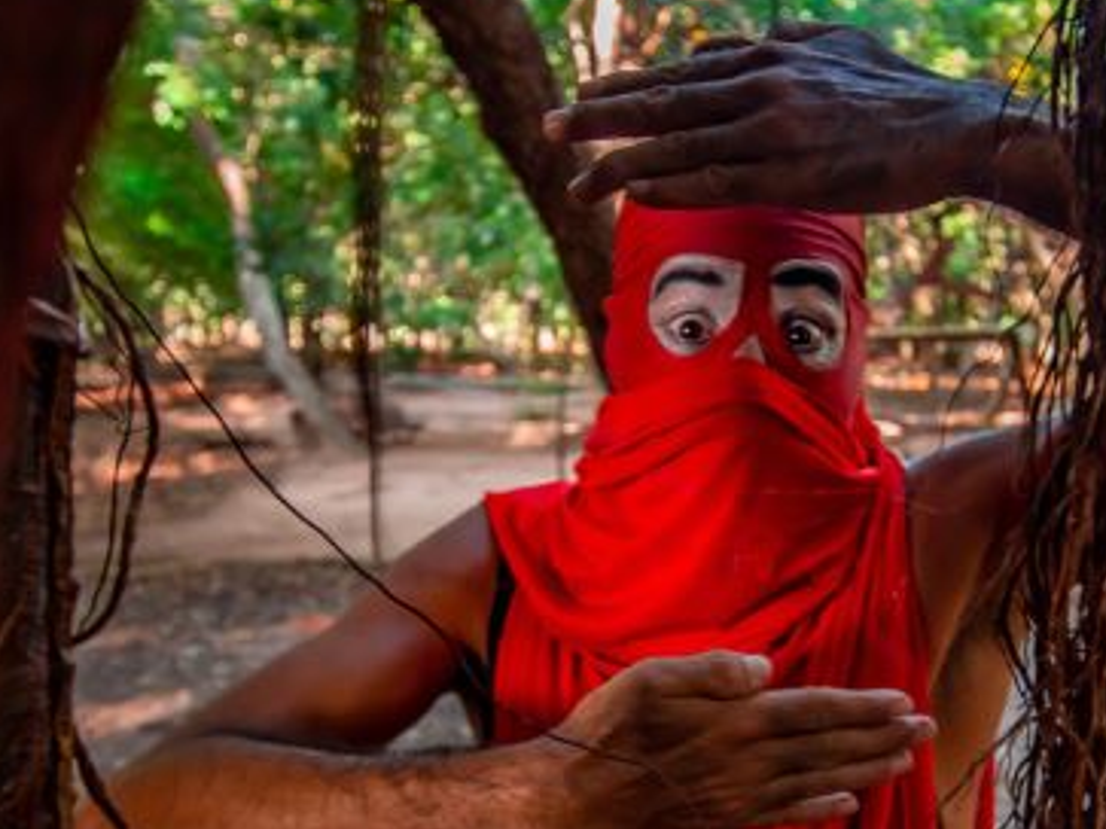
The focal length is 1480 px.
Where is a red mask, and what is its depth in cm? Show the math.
Position in the image: (738, 297)
Edge pixels: (613, 284), (863, 309)
Size in the image = sqrt((863 - 613)**2 + (309 - 284)**2) = 251 px
True size ~ 16.5 cm
Depth = focal length * true size / size in the image = 1480 * 16.5 / 251 = 97.3 cm
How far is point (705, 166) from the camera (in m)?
0.723
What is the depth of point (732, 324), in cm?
96.4
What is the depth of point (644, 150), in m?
0.722
